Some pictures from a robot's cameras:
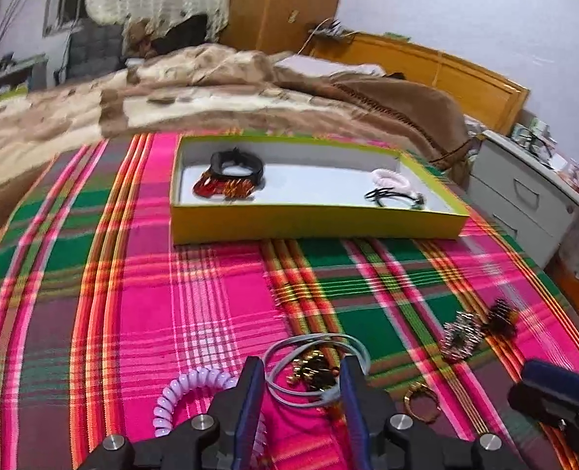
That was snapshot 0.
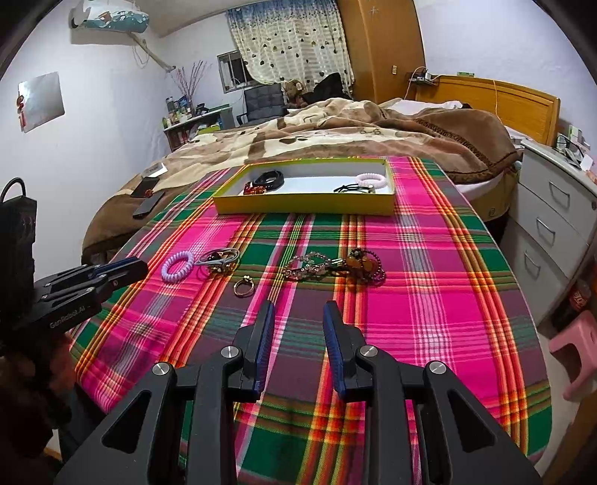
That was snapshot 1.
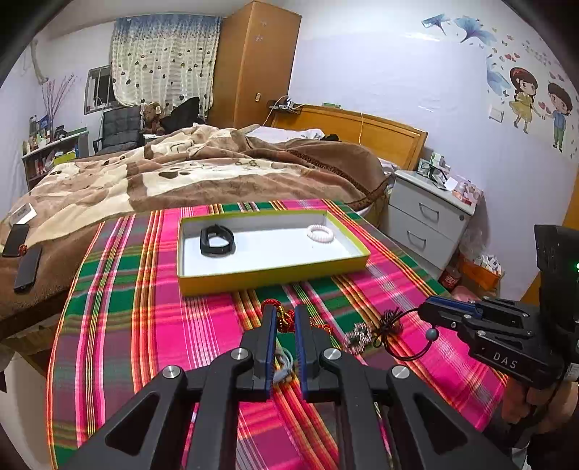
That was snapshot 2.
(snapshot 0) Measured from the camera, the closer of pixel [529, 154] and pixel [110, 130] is pixel [110, 130].
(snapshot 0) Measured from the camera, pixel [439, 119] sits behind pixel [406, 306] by 0.643 metres.
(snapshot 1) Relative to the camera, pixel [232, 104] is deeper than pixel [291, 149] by 1.502 metres.
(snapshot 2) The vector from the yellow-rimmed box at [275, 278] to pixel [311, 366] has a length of 0.219 metres.
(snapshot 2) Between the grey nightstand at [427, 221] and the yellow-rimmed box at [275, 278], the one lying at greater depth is the grey nightstand.
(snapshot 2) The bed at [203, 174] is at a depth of 0.766 metres.
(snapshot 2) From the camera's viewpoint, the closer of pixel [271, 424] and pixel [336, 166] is pixel [271, 424].
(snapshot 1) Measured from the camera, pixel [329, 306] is 0.115 metres away.
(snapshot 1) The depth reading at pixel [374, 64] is 1.433 metres.
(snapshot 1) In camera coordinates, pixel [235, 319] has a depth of 0.202 metres.
